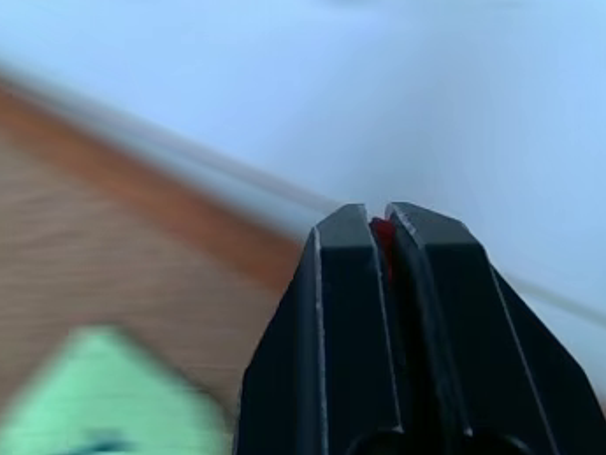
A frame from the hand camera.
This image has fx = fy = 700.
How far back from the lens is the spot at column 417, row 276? The camera is 0.075 meters from the spot at column 417, row 276.
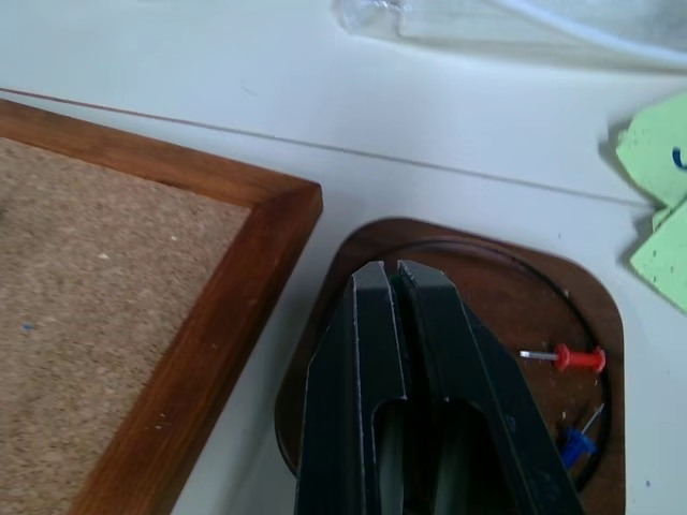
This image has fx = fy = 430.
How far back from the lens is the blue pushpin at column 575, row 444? The camera is 0.114 meters from the blue pushpin at column 575, row 444.
